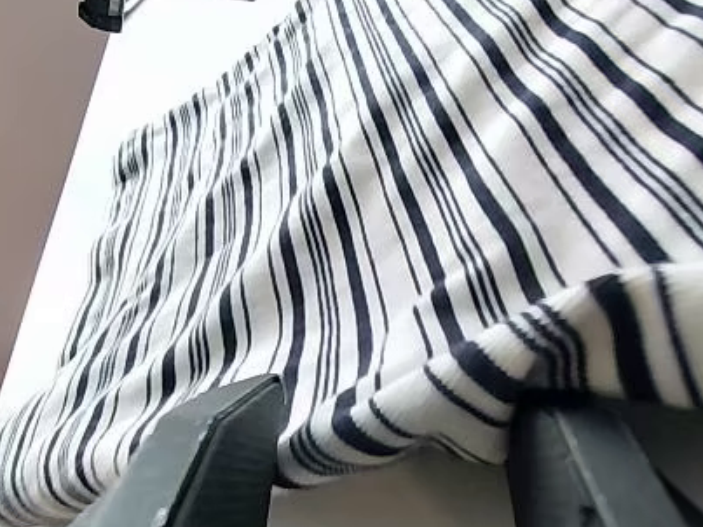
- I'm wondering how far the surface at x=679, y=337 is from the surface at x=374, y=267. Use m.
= 0.077
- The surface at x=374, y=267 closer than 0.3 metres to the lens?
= yes
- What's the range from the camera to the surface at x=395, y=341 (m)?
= 0.107
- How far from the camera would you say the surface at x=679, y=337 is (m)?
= 0.064
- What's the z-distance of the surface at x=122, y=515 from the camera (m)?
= 0.058
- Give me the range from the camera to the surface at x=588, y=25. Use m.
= 0.139
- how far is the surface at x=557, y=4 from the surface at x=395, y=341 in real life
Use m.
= 0.107
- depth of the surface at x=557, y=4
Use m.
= 0.153
